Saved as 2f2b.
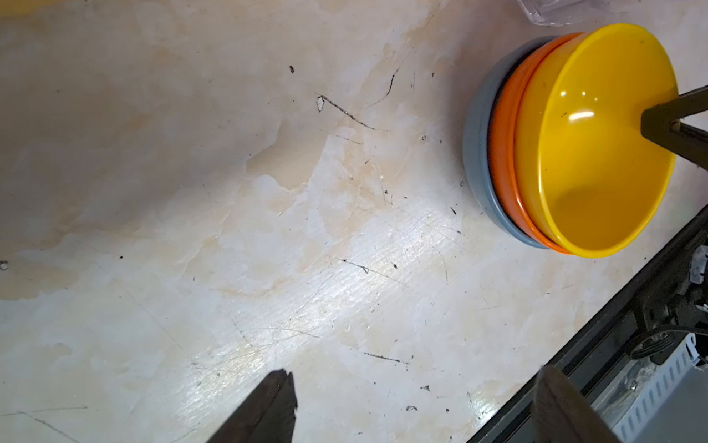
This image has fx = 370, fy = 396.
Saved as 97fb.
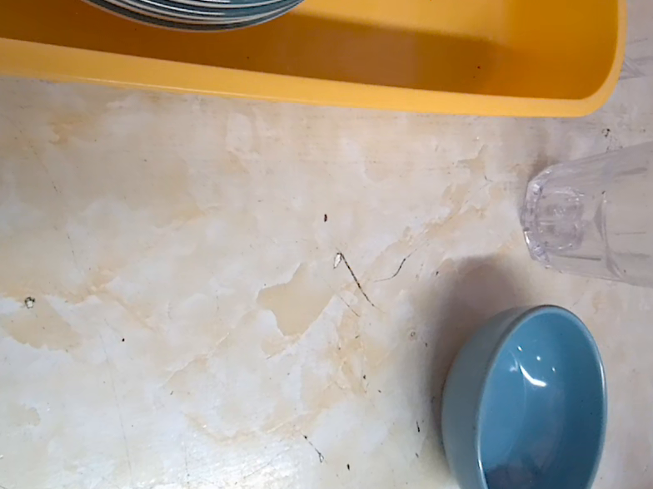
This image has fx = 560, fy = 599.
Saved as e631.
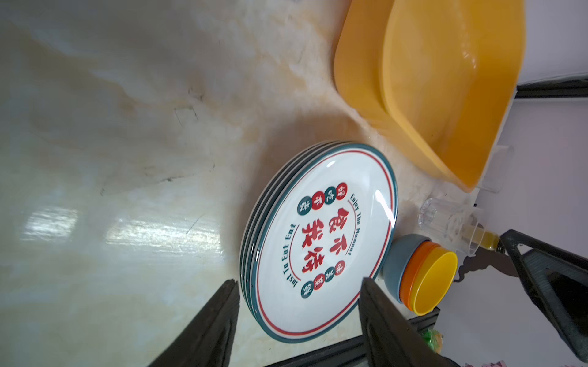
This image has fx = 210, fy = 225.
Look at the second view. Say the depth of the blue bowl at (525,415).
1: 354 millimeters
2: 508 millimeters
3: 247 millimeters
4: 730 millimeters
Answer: 1
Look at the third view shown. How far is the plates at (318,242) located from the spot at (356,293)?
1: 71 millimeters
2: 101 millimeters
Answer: 2
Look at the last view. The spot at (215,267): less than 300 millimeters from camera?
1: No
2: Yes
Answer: 2
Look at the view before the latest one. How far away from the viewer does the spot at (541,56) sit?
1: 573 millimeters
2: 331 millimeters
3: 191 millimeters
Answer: 2
